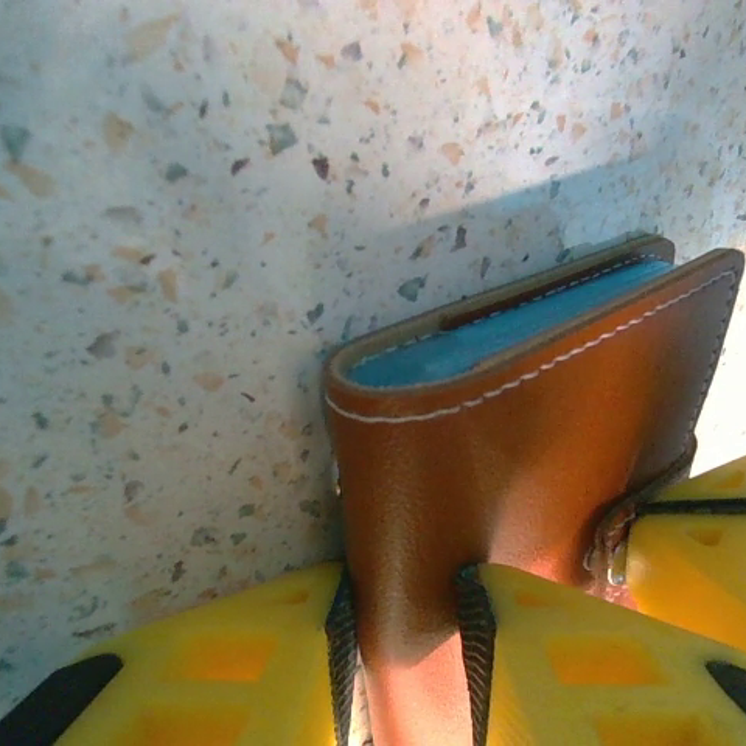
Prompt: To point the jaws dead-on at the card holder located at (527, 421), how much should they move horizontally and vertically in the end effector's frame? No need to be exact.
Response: Just 0.02 meters to the right and 0.03 meters up.

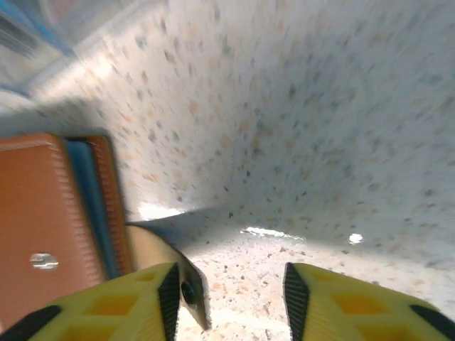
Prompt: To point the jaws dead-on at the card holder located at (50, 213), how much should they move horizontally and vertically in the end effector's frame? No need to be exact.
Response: Just 0.07 meters to the left and 0.01 meters up.

